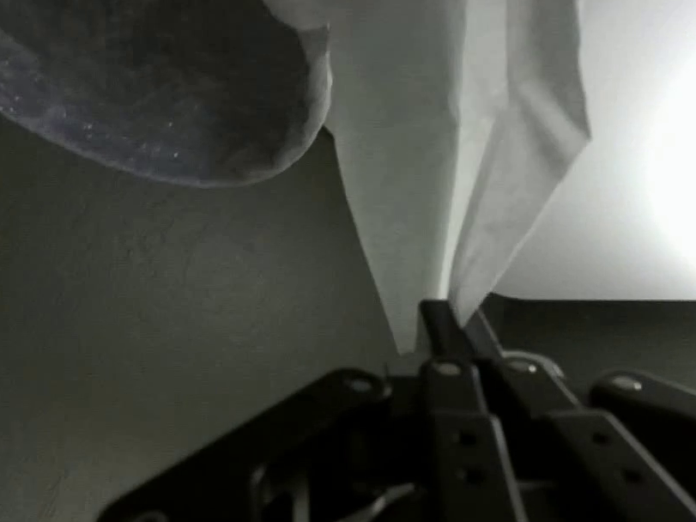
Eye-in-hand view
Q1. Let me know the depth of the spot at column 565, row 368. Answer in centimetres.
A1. 88.7 centimetres

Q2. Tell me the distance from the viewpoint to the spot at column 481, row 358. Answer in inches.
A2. 5.3 inches

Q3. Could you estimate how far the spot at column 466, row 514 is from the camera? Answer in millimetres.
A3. 78 millimetres

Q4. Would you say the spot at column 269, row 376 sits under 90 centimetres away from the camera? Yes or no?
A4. yes

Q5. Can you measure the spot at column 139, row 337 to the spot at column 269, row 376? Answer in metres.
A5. 0.154 metres

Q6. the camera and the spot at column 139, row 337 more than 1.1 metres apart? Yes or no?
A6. no

